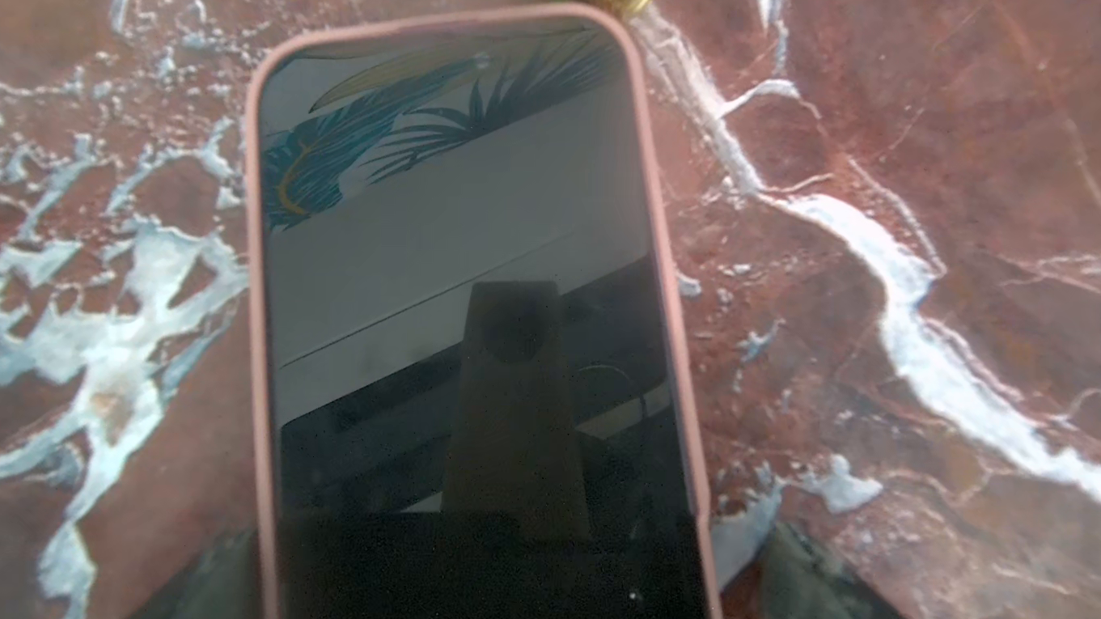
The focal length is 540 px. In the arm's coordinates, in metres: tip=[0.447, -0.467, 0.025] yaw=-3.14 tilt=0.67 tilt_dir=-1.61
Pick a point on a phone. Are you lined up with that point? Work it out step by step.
Phone: pixel (474, 296)
Where the gripper would land if lowered straight down: (509, 547)
Gap right in the picture: about -0.007 m
Gap up in the picture: about 0.041 m
Picture right, in the arm's axes = (cos(yaw), sin(yaw)) = (cos(-3.14), sin(-3.14)) = (-1.000, -0.002)
Picture up, in the arm's axes = (-sin(yaw), cos(yaw)) = (0.002, -1.000)
Move = gap right * picture right + gap up * picture up = -0.007 * (-1.000, -0.002) + 0.041 * (0.002, -1.000) = (0.007, -0.041) m
Target = tip + move = (0.447, -0.467) + (0.007, -0.041) = (0.454, -0.508) m
Distance to move = sqrt(0.007^2 + (-0.041)^2) = 0.042 m
Lined up (within 0.02 m)? 0.042 >= 0.02, so no
